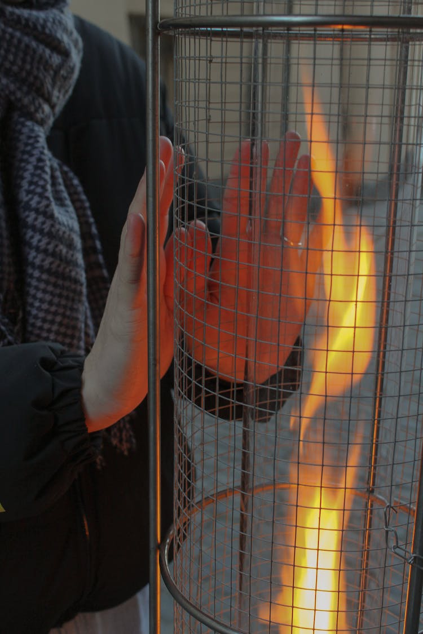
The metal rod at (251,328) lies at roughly 82 cm from the camera.
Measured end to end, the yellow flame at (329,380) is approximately 36 cm.
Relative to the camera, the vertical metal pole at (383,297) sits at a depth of 77 cm.
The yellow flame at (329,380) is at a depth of 76 cm.
